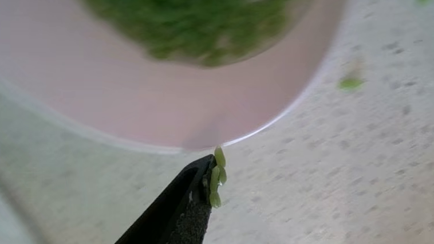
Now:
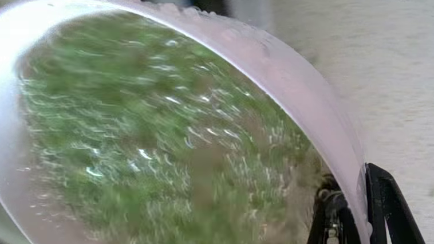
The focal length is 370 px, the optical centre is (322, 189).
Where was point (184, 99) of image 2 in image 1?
out of view
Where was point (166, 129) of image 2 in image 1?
out of view
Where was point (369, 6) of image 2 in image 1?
out of view
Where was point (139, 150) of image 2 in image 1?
out of view
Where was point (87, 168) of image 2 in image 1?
out of view
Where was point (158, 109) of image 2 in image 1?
out of view
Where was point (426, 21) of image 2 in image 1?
out of view
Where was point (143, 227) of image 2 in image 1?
out of view
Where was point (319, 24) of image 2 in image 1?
out of view
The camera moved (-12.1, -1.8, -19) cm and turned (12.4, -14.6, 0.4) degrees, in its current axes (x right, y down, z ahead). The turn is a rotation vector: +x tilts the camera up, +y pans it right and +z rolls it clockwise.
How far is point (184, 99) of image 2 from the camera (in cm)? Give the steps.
Match in image 1: out of view, so can't triangulate
Estimated depth ~ 13.8 cm
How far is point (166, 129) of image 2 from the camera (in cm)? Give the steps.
Match in image 1: out of view, so can't triangulate
Estimated depth ~ 14.7 cm
